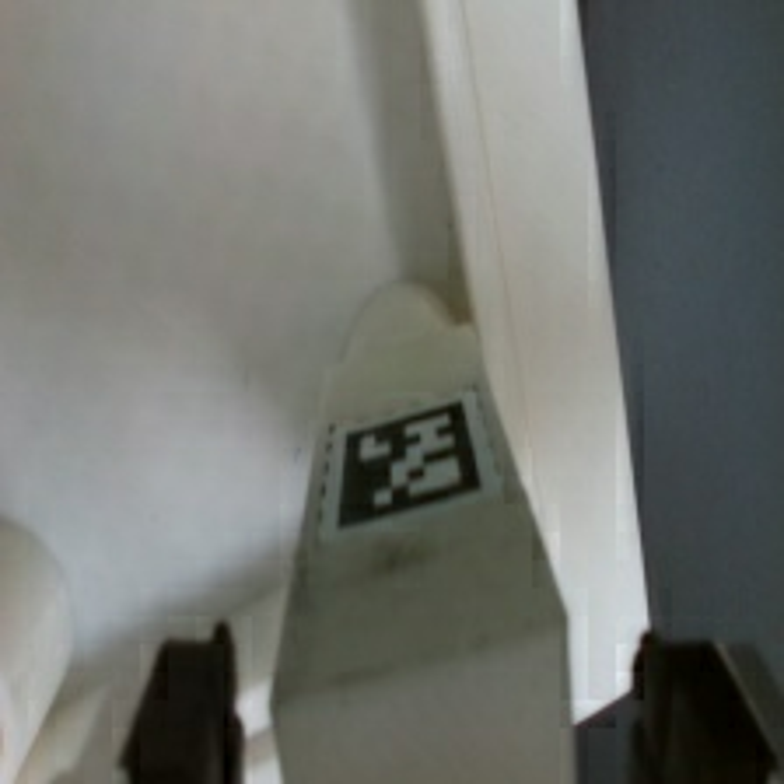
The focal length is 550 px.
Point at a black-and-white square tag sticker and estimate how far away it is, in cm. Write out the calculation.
Position in the image: (411, 463)
Edges: (326, 482), (489, 441)
Size in pixels = √((489 - 326)² + (482 - 441)²) = 168 px
Real size ≈ 2.6 cm
Distance from the camera = focal length · real size / size in pixels = 550 · 2.6 / 168 = 8.5 cm
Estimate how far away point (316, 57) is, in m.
0.13
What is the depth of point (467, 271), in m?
0.11
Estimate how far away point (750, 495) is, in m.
0.15
